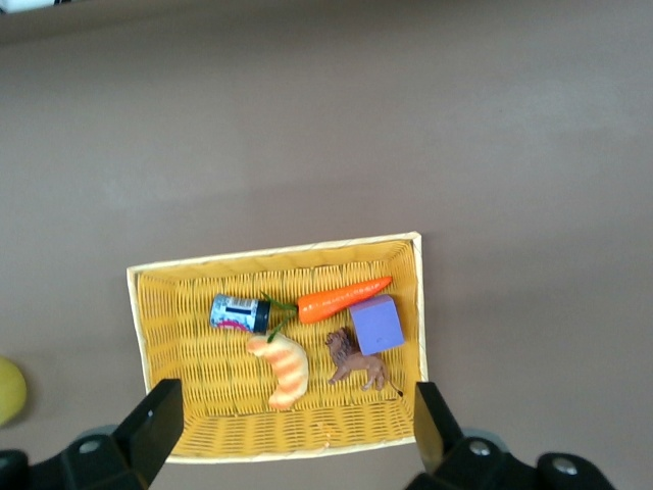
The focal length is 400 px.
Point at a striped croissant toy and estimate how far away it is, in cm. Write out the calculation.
Location: (284, 354)
Endpoints: (272, 341), (296, 400)
Size in pixels = √((296 - 272)² + (400 - 341)²) = 64 px
True size ≈ 9.3 cm
Depth = focal length × true size / size in pixels = 400 × 9.3 / 64 = 58.1 cm
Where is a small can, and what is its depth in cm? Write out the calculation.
Location: (239, 313)
Endpoints: (211, 310), (268, 317)
Size in pixels = √((268 - 211)² + (317 - 310)²) = 57 px
True size ≈ 7.7 cm
Depth = focal length × true size / size in pixels = 400 × 7.7 / 57 = 54.0 cm
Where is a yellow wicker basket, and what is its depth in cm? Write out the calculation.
Location: (232, 426)
Endpoints: (143, 371), (424, 337)
Size in pixels = √((424 - 143)² + (371 - 337)²) = 283 px
True size ≈ 38.3 cm
Depth = focal length × true size / size in pixels = 400 × 38.3 / 283 = 54.1 cm
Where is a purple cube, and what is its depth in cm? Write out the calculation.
Location: (374, 316)
Endpoints: (369, 299), (384, 349)
Size in pixels = √((384 - 369)² + (349 - 299)²) = 52 px
True size ≈ 6.9 cm
Depth = focal length × true size / size in pixels = 400 × 6.9 / 52 = 53.1 cm
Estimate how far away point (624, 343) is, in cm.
59.5
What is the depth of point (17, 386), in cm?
58.9
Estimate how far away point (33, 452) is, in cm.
61.1
